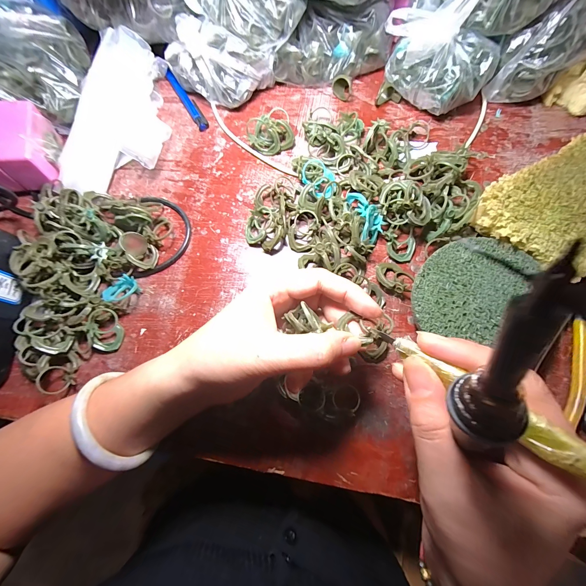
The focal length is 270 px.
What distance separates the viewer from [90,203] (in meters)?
0.25

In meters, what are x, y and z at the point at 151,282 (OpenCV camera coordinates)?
(-0.139, -0.011, 0.263)

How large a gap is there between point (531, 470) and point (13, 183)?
1.506 ft

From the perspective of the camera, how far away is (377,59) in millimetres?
299

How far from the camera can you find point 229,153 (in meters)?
0.30

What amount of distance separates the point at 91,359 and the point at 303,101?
1.158 feet

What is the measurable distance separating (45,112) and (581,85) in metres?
0.55

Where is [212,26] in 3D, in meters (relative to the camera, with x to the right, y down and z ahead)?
(-0.081, -0.266, 0.268)

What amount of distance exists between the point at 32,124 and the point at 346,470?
0.43 metres

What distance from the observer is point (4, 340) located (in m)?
0.23

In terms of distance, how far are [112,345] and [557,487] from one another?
1.007 ft

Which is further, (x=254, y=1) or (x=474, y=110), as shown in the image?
(x=474, y=110)

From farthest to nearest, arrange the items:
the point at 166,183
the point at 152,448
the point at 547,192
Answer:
the point at 166,183, the point at 547,192, the point at 152,448

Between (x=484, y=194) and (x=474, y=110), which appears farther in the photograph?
(x=474, y=110)

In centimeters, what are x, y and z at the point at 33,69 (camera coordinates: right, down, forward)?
(-25.6, -22.0, 26.3)

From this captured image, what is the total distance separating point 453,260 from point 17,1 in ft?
1.61

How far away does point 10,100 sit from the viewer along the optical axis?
26.0cm

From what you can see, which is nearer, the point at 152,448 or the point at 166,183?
the point at 152,448

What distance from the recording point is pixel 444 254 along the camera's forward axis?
22.9cm

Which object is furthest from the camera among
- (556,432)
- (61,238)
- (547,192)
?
(61,238)

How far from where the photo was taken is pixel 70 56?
286 millimetres

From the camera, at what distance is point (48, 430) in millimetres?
179

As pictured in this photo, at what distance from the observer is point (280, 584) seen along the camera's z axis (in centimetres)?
16.9
